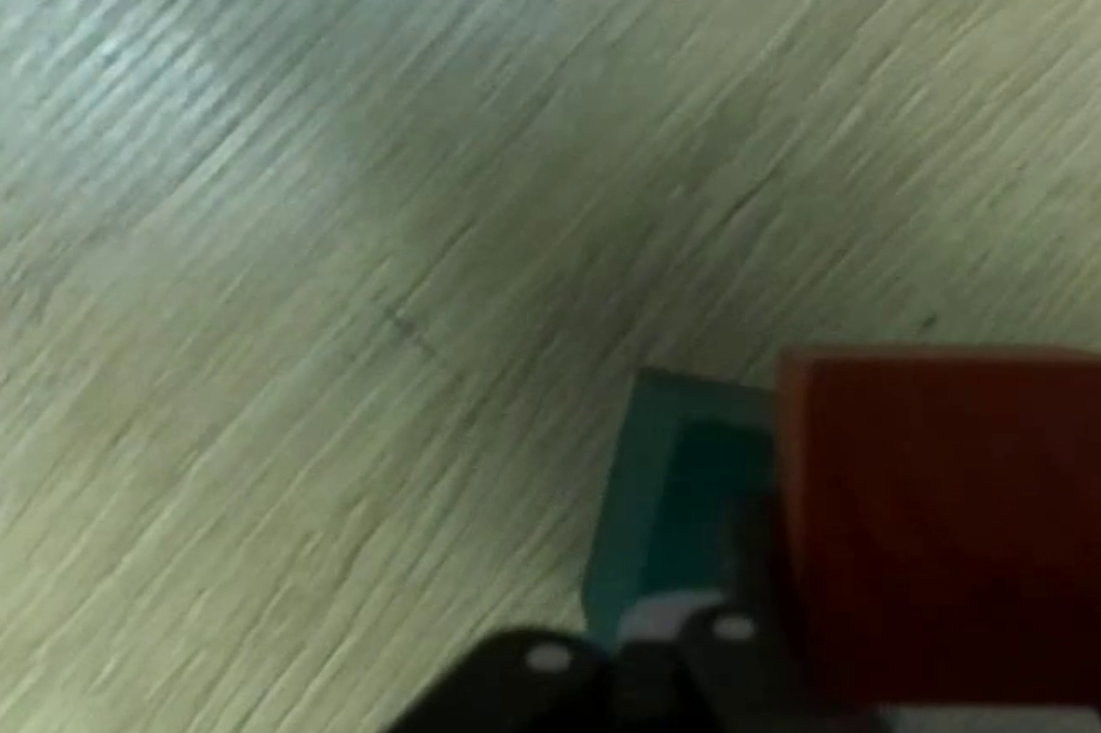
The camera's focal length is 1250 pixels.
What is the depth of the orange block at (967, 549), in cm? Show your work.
Real span ≈ 4.0 cm
Endpoints: (966, 702), (970, 349)
Span in pixels = √((970 - 966)² + (702 - 349)²) = 353 px
Depth = focal length · real span / span in pixels = 1250 · 4.0 / 353 = 14.2 cm
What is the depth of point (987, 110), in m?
0.242
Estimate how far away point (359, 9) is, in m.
0.218
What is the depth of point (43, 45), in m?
0.210
